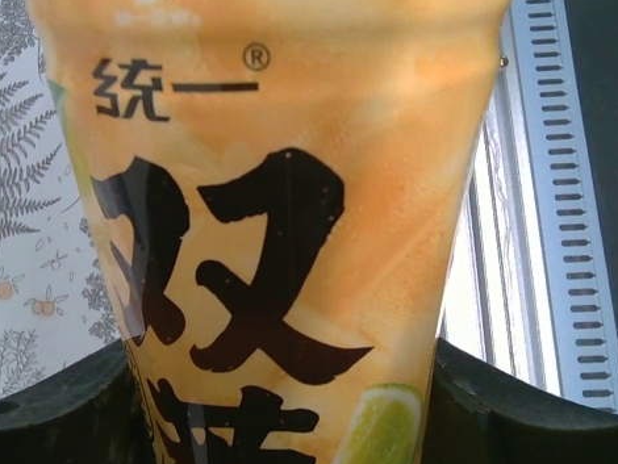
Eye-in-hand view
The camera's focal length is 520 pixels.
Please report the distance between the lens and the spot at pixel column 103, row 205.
6.8cm.
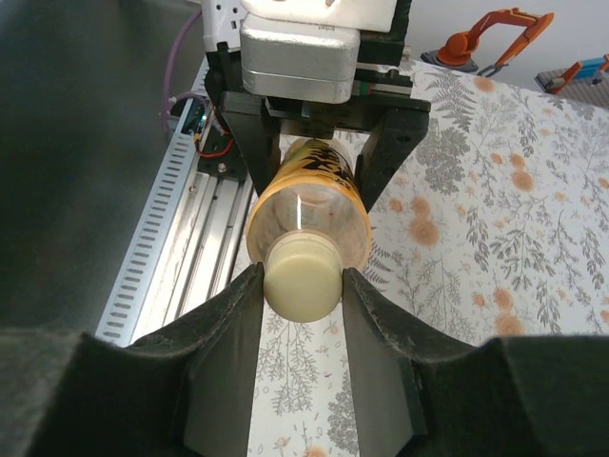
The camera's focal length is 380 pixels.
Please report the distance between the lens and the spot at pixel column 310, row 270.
13.8cm.
